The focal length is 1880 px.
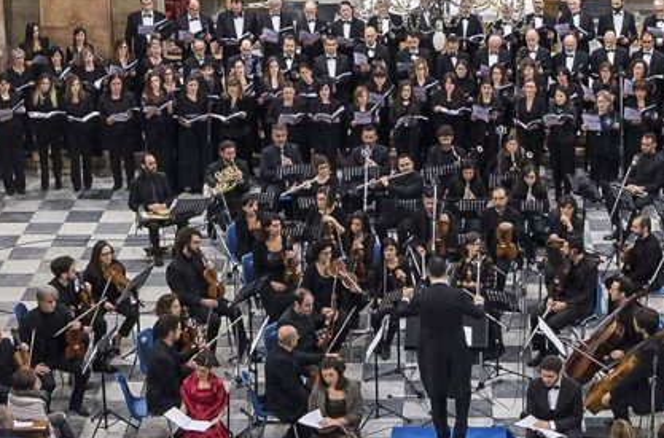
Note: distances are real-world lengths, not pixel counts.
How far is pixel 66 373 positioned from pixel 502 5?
18.7 ft

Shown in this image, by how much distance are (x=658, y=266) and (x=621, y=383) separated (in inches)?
110

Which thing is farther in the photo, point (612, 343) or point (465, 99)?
point (465, 99)

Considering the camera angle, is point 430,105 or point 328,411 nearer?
point 328,411

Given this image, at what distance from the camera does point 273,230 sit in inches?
689

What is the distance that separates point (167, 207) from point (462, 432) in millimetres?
5578

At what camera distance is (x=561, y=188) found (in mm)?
21717

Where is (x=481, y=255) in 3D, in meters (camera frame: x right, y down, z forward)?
(1.37, 0.34, 17.18)

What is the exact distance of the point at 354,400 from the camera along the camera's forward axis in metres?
14.9

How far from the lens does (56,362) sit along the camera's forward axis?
53.7 feet

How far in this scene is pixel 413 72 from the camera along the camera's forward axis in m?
22.0

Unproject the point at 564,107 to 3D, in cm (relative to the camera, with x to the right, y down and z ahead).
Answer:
(263, -126, 2114)

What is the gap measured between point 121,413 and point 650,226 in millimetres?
5278

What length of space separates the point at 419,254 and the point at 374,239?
32.7 inches

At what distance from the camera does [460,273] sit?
16695 mm

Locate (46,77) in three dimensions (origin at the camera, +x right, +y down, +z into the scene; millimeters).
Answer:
(-3353, -1672, 22279)

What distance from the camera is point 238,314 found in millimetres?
17243

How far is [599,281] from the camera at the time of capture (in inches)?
696

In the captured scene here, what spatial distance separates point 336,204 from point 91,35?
7.68 metres

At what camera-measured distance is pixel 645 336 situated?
1544cm

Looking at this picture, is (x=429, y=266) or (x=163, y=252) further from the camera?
(x=163, y=252)
